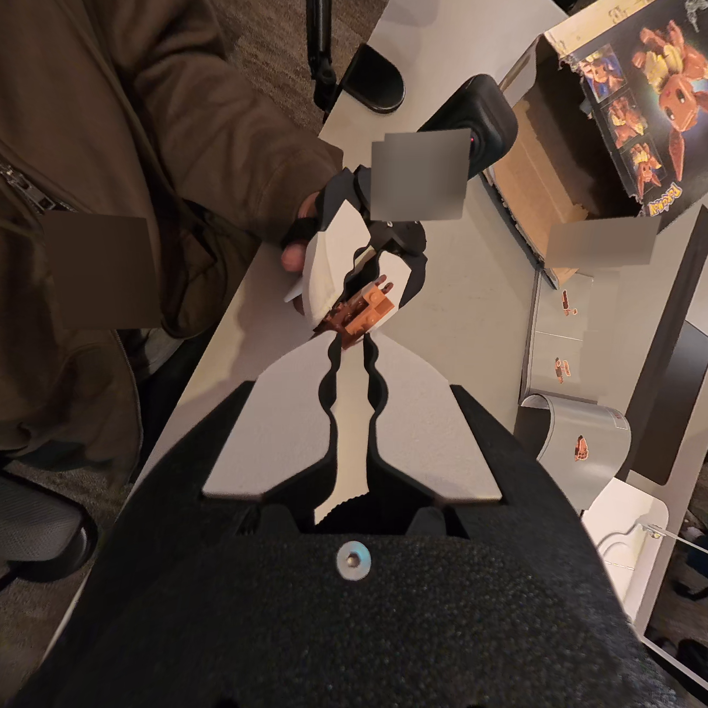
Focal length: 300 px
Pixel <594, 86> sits 33 cm from the camera.
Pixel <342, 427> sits 35 cm from the camera.
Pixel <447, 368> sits 38 cm from the camera.
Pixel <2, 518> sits 34 cm from the camera.
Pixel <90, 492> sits 99 cm from the camera.
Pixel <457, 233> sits 38 cm from the camera.
